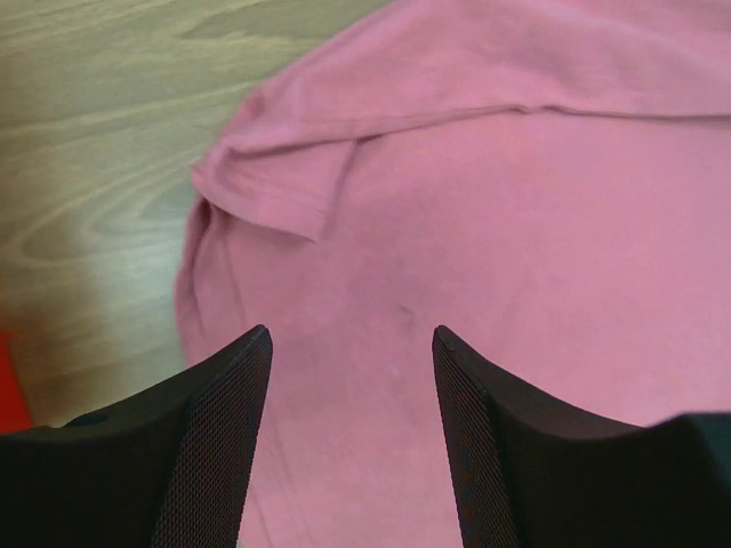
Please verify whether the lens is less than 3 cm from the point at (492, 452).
No
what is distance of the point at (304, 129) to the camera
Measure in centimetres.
21.2 cm
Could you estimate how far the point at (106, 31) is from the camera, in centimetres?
21.0 cm
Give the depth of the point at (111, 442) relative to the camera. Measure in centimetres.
5.7 cm
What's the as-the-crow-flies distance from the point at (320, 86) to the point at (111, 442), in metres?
0.192 m
